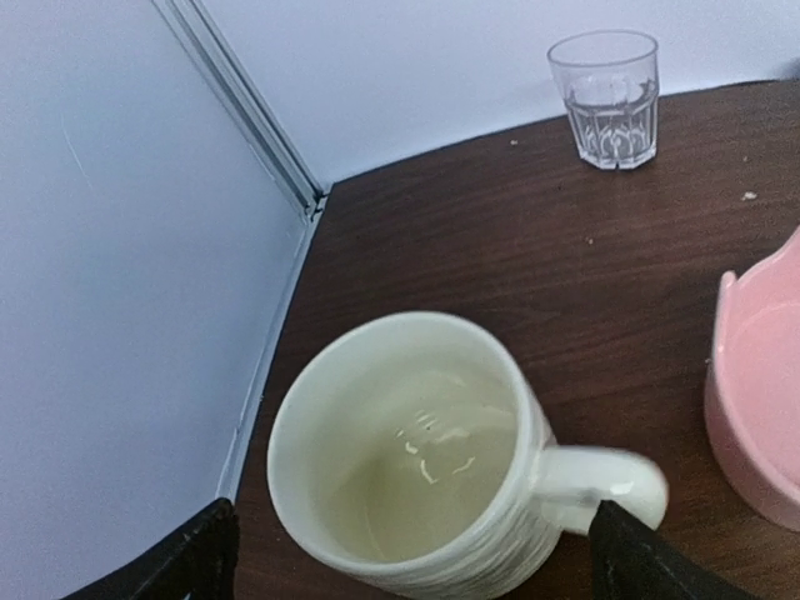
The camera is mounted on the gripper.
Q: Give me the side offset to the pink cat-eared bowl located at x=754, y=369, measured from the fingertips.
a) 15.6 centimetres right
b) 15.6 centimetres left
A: a
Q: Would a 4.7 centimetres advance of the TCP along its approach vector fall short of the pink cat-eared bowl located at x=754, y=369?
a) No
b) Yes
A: b
